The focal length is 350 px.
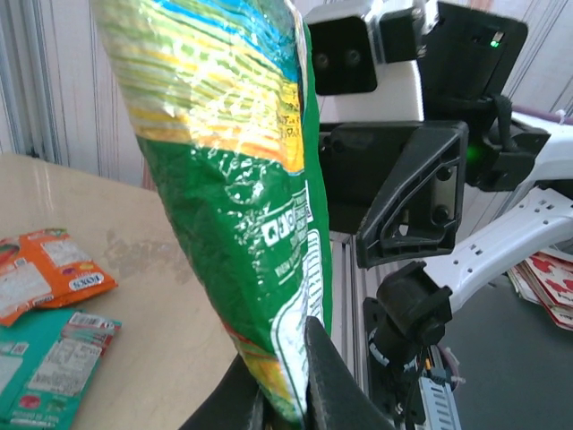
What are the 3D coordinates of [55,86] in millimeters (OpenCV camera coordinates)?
(-462, -257, 703)

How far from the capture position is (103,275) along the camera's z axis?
1.611 feet

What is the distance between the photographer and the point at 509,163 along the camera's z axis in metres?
0.268

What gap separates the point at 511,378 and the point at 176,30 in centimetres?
66.1

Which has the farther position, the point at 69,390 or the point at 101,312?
the point at 101,312

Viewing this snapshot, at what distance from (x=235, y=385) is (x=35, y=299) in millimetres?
470

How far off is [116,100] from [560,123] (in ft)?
2.377

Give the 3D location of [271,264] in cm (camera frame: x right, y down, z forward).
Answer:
(-0.2, 0.9, 6.2)

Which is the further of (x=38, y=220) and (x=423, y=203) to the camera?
(x=38, y=220)

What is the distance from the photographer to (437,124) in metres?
0.180

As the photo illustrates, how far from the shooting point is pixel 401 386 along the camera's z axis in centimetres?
46.0

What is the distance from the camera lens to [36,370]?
0.358 meters

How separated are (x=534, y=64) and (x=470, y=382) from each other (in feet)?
1.755

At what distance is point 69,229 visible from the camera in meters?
0.575

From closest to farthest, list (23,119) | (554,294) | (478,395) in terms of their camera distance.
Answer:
(478,395) < (554,294) < (23,119)

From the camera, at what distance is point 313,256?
0.336 feet

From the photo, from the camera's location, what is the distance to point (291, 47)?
7.9cm

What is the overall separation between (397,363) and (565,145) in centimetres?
33.0

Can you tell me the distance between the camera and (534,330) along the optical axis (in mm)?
628

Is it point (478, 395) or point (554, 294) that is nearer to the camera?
point (478, 395)

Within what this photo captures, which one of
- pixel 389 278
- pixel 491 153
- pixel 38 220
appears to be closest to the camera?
pixel 491 153

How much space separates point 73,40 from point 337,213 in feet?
2.276

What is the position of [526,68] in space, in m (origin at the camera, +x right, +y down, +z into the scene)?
(0.423, -0.250, 0.598)
